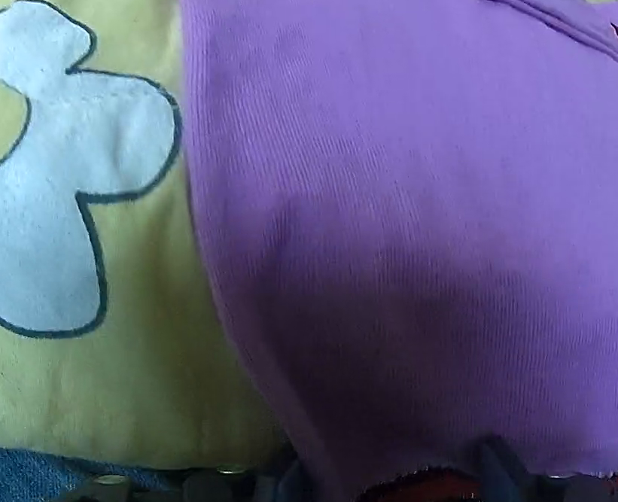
When you look at this photo, can you tell me which of the two, the surface at <34, 363> or the surface at <508, 22>, is positioned farther away from the camera that took it? Return JSON.
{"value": "surface at <508, 22>"}
Which one's nearer, the surface at <417, 49> or the surface at <529, 358>? Return JSON.
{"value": "surface at <529, 358>"}
In three-dimensional space, how far apart are the surface at <34, 363> and the surface at <245, 312> in inches? Return JSON.
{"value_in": 1.8}
